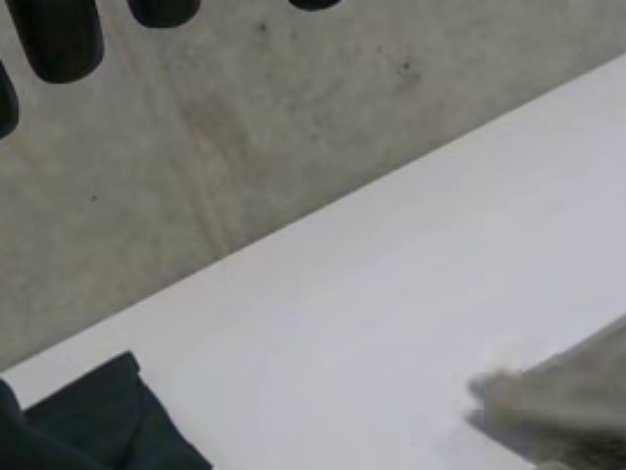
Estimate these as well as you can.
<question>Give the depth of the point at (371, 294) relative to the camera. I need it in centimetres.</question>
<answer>55.4</answer>
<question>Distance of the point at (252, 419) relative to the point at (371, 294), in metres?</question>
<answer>0.138</answer>
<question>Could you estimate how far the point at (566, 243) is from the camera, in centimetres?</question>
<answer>51.4</answer>
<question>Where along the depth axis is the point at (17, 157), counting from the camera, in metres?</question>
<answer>0.677</answer>
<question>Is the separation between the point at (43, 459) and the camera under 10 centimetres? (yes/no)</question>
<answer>No</answer>
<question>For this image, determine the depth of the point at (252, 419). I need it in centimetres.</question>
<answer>44.5</answer>
